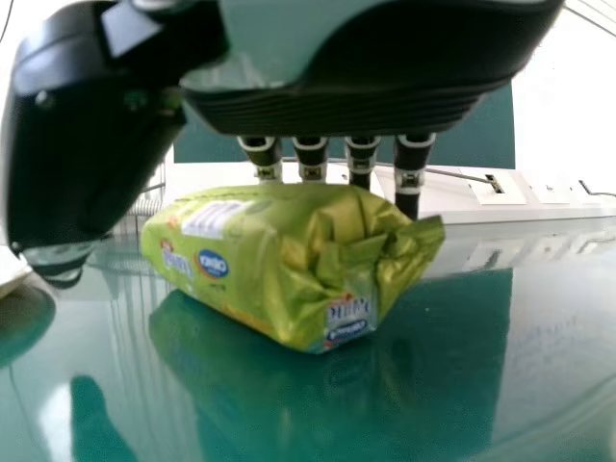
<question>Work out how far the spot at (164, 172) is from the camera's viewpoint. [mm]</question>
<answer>Looks like 520 millimetres.</answer>
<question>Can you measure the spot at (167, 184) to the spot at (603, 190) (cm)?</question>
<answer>Roughly 87.6 centimetres in a straight line.</answer>
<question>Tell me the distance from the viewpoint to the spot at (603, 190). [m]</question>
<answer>0.687 metres from the camera.</answer>
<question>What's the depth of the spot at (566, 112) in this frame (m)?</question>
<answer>I'd say 0.739 metres.</answer>
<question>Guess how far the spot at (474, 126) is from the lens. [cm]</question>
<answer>Estimated at 66.3 centimetres.</answer>
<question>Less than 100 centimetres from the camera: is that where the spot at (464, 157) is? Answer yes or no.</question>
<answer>yes</answer>
